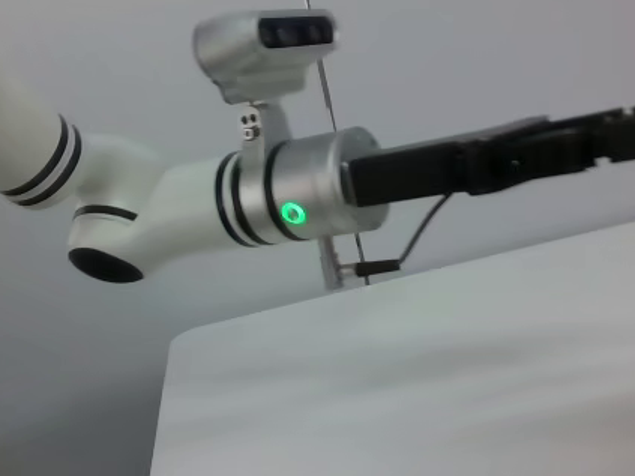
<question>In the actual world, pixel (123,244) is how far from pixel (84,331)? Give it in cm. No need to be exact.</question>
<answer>32 centimeters.</answer>
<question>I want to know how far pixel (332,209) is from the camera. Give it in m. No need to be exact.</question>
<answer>0.52 meters.</answer>
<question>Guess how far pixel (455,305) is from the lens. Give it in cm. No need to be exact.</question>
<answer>78 centimeters.</answer>
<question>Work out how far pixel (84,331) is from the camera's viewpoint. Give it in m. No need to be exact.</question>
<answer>0.87 meters.</answer>
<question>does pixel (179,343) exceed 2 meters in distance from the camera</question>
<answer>No.</answer>
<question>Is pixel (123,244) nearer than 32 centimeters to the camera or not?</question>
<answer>No.</answer>
